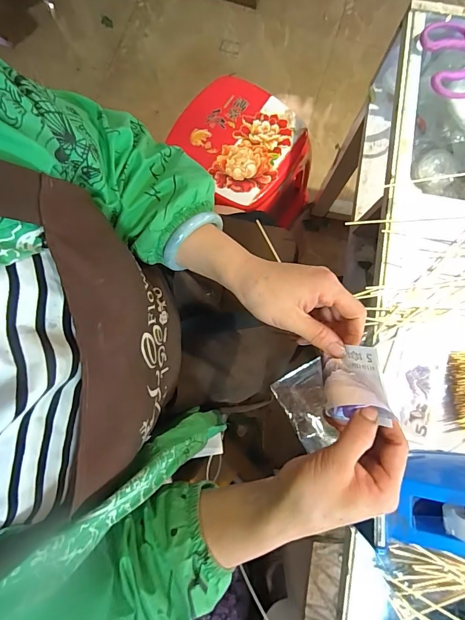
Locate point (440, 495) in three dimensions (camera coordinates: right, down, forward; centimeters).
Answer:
(20.7, 17.8, 36.8)

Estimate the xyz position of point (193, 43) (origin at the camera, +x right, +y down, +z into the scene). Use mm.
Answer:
(-136, -993, 1247)

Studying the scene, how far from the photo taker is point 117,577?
0.326 m

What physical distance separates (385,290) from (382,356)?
8.4 cm

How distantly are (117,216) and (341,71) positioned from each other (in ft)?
4.401

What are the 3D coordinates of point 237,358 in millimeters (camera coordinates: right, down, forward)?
(11, 66, 555)

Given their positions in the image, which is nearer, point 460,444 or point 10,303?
point 10,303

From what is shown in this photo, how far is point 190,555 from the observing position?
0.314 m

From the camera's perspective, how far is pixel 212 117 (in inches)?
32.04

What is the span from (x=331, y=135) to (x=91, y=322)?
4.029 feet

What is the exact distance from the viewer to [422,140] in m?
0.598

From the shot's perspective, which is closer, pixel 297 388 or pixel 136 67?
pixel 297 388

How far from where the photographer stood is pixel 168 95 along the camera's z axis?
1275mm

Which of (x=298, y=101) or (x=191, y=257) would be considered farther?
(x=298, y=101)

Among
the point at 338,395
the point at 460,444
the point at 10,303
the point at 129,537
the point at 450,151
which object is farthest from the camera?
the point at 450,151

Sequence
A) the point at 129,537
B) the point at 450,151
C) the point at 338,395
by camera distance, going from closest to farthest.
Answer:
the point at 338,395
the point at 129,537
the point at 450,151

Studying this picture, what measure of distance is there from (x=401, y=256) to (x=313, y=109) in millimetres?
1070

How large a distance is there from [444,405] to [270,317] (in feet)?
0.929

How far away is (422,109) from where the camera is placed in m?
0.575

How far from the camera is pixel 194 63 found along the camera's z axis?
4.120 ft

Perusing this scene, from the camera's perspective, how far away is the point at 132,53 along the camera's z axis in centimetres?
124.3

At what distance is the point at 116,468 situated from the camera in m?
0.270

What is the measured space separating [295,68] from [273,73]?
8.7 centimetres
